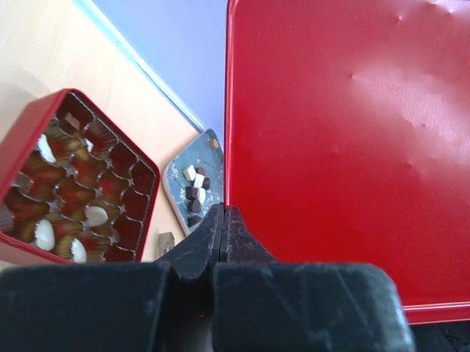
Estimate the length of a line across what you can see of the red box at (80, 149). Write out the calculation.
Actual size ≈ 17.4 cm
Opposite edges: (80, 91), (80, 240)
Size in the image = 240 - 91 = 149 px
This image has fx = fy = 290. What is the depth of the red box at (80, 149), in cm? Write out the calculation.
Distance = focal length · actual size / size in the image = 290 · 17.4 / 149 = 33.9 cm
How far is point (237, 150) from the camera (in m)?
0.148
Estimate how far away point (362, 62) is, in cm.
15.2
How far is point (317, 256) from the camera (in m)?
0.160
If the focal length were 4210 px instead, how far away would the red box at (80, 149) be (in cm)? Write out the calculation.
Distance = focal length · actual size / size in the image = 4210 · 17.4 / 149 = 491.6 cm
